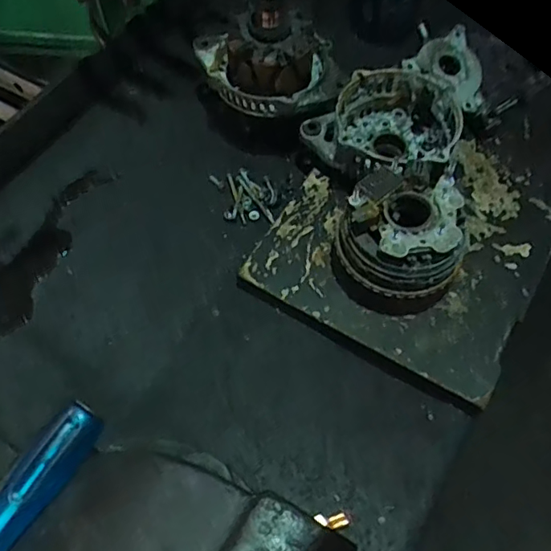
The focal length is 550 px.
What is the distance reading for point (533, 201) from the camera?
24.62 inches

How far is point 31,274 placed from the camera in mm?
613

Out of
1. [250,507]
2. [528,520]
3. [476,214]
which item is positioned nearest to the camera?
[250,507]

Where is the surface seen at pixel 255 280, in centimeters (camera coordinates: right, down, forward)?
(-2.1, 0.5, 57.1)

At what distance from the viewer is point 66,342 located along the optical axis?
1.863ft

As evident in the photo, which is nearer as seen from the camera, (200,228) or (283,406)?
(283,406)

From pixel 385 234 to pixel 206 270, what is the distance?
212 millimetres

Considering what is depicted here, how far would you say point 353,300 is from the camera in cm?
56.7

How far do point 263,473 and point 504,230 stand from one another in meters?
0.369

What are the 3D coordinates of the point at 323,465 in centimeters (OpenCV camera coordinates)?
(4.4, 17.4, 50.3)

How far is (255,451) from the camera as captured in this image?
51.0 cm

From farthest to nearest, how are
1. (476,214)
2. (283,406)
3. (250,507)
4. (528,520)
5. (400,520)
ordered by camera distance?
(528,520), (476,214), (283,406), (400,520), (250,507)

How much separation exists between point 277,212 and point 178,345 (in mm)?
194

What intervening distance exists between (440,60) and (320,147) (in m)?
0.178

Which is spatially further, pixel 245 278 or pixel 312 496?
pixel 245 278

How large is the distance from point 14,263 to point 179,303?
0.199 meters

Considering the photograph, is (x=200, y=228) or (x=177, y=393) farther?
(x=200, y=228)

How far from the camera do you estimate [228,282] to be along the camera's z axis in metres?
0.603

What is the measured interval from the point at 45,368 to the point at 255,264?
238mm

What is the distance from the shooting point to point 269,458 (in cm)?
50.7

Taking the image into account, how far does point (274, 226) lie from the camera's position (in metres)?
0.613

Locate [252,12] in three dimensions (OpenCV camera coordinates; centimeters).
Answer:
(-2.4, -28.0, 58.6)

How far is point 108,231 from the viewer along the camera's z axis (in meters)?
0.644
